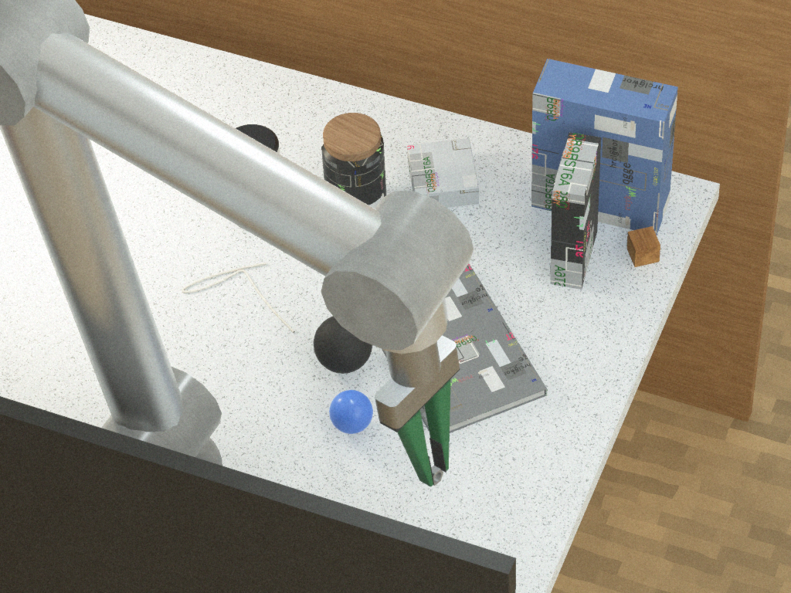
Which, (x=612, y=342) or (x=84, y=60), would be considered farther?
(x=612, y=342)

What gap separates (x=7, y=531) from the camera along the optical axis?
108.86 inches

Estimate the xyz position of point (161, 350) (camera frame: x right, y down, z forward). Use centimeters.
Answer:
(-23.9, 5.6, 263.5)

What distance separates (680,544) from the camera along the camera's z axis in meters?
3.740

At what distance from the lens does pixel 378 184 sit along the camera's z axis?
299.0cm

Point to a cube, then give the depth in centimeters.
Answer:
(643,246), 296.4 centimeters

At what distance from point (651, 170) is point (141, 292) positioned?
664 mm

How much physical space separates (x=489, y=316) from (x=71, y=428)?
57.2cm

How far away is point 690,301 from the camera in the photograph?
3.714 m

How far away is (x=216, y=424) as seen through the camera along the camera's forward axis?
2750 millimetres

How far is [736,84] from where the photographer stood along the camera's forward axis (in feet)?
10.979

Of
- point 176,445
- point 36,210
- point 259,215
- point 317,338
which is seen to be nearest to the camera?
point 259,215

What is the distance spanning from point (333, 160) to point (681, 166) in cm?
72.1

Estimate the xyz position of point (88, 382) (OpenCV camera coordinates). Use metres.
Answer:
(-0.347, 0.097, 2.904)

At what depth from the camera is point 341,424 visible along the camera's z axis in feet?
9.243

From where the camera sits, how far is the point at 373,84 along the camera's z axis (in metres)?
3.623

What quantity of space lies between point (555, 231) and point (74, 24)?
2.466ft

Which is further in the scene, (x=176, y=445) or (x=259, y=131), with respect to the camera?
(x=259, y=131)
